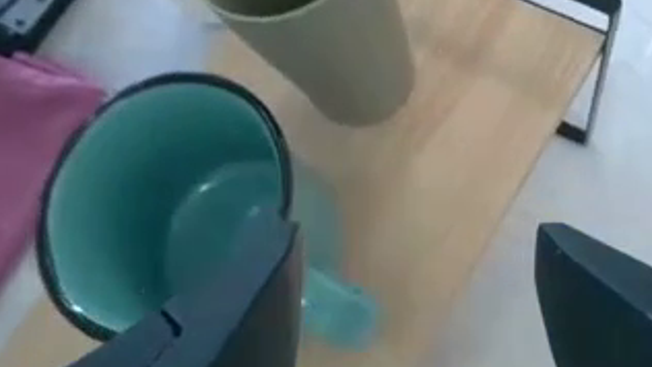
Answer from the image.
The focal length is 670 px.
1. Not the pixel distance, the real one: how far is the spot at pixel (450, 62) from the spot at pixel (273, 262) (centimeters)?
29cm
2. What's the camera's distance to the spot at pixel (273, 262) (centimeters)?
9cm
3. Please verify whether the lens is less than 24cm from the spot at pixel (490, 198). True or false?
false
4. Is the spot at pixel (450, 62) further away from the camera than the spot at pixel (27, 203)? True or false?
false
5. please estimate depth for the spot at pixel (34, 297)
In centimeters, please.
56cm
6. So how far is the spot at pixel (403, 110) from the spot at pixel (27, 203) (centimeters)?
37cm
7. Give me the range from the camera to the spot at pixel (419, 273). In centimeters, please.
33cm
8. If I'm looking through this camera, how far away is the spot at pixel (403, 110) (centimeters)?
36cm
